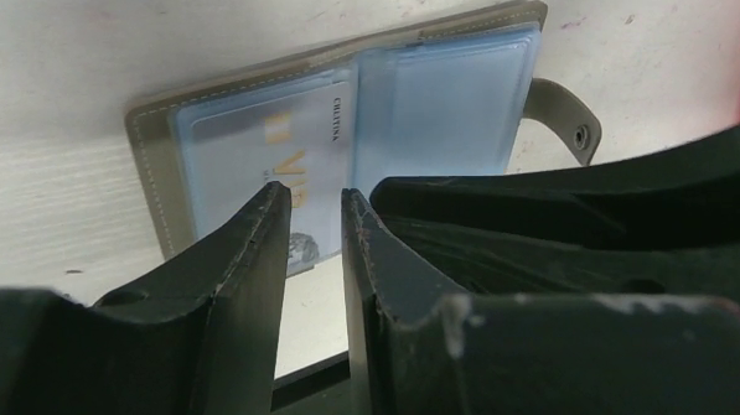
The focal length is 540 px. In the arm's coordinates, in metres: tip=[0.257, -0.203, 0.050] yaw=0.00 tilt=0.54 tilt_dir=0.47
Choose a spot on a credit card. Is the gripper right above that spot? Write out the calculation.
Credit card: at (286, 141)
Spot straight below the gripper: (267, 131)
Offset right in the image ~ 0.006 m
Offset up in the image ~ -0.007 m
Image right, in the arm's axes = (cos(yaw), sin(yaw)) = (cos(0.00), sin(0.00)) = (1.000, 0.000)
Image up, in the arm's axes = (-sin(yaw), cos(yaw)) = (0.000, 1.000)
Move = offset right * image right + offset up * image up = 0.006 * (1.000, 0.000) + (-0.007) * (0.000, 1.000) = (0.006, -0.007) m
Target = tip + move = (0.257, -0.203) + (0.006, -0.007) = (0.263, -0.210) m
Distance to move = sqrt(0.006**2 + (-0.007)**2) = 0.009 m
Lined up (within 0.02 m)? 0.009 < 0.02, so yes
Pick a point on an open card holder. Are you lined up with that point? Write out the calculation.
Open card holder: at (454, 98)
Spot straight below the gripper: (267, 131)
Offset right in the image ~ 0.072 m
Offset up in the image ~ -0.006 m (measured parallel to the ground, though from here the point appears above the landing spot)
Image right, in the arm's axes = (cos(yaw), sin(yaw)) = (cos(0.00), sin(0.00)) = (1.000, 0.000)
Image up, in the arm's axes = (-sin(yaw), cos(yaw)) = (0.000, 1.000)
Move = offset right * image right + offset up * image up = 0.072 * (1.000, 0.000) + (-0.006) * (0.000, 1.000) = (0.072, -0.006) m
Target = tip + move = (0.257, -0.203) + (0.072, -0.006) = (0.329, -0.209) m
Distance to move = sqrt(0.072**2 + (-0.006)**2) = 0.072 m
Lined up (within 0.02 m)? 0.072 >= 0.02, so no
